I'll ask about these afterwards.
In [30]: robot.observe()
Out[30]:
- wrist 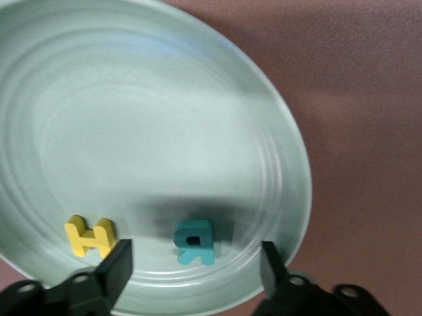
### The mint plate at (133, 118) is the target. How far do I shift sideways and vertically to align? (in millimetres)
left: 33, up: 87

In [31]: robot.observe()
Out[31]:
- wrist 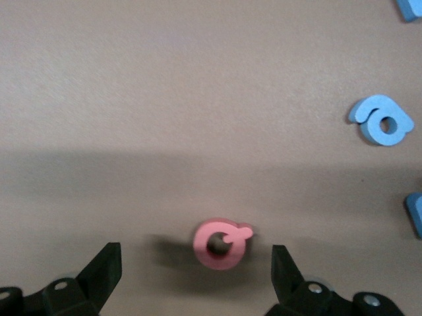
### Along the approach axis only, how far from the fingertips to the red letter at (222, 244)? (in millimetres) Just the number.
5

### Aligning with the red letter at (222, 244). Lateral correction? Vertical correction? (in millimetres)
right: 17, up: 6

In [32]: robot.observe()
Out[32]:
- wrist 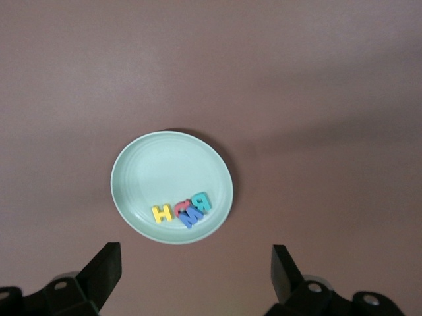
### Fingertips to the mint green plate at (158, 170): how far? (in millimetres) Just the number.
279

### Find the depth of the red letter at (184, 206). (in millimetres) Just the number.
437

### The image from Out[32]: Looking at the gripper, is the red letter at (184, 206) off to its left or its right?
left

